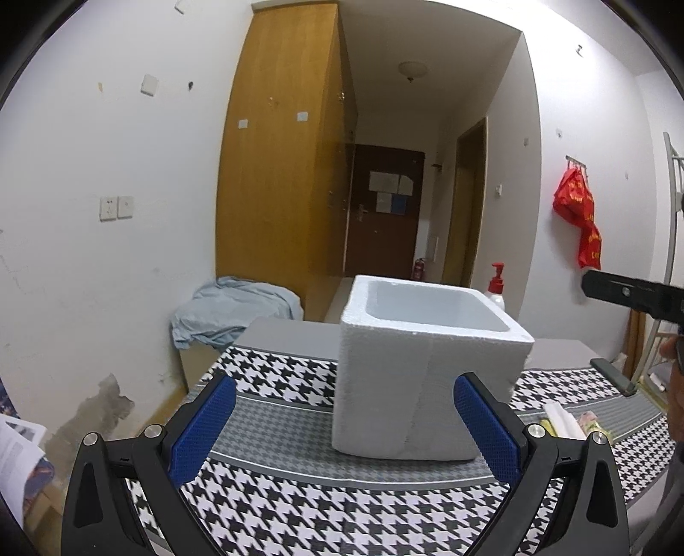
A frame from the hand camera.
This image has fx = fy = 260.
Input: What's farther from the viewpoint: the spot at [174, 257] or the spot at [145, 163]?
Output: The spot at [174, 257]
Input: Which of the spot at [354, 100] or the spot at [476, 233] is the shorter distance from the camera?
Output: The spot at [476, 233]
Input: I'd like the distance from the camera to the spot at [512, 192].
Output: 140.6cm
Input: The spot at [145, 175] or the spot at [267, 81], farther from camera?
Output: The spot at [267, 81]
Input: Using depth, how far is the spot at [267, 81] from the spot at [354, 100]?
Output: 198.7cm
